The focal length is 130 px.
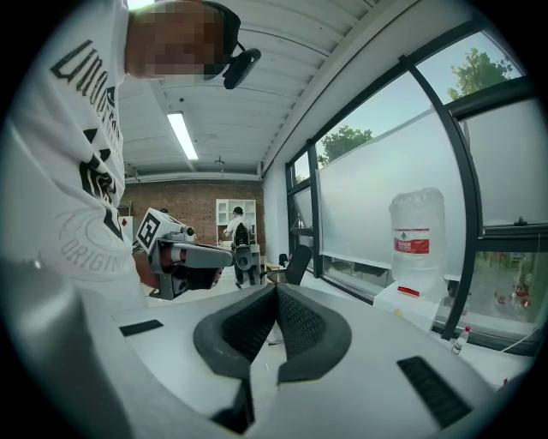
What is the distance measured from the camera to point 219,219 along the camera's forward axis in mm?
3009

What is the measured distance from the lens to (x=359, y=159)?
117.9cm

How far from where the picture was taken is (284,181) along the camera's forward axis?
2.79 meters

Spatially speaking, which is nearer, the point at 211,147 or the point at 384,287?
the point at 384,287

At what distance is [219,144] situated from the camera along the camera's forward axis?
7.425 ft

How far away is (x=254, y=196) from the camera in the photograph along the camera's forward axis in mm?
3518

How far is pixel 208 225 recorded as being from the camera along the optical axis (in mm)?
3106

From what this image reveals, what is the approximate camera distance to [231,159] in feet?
9.42

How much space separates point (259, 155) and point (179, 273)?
10.325 ft

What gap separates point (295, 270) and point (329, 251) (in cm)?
70.5

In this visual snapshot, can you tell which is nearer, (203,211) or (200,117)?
(200,117)

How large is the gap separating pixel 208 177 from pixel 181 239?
3.30m

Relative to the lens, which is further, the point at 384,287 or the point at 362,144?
the point at 362,144

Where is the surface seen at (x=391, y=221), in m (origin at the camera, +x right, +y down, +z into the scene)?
(0.569, 0.005, 0.510)

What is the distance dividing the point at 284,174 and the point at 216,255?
284.4 centimetres

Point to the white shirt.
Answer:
(68, 171)

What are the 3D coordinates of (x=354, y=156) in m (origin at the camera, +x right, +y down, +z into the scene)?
(0.875, -0.719, 1.234)

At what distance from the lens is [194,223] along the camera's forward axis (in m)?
3.00
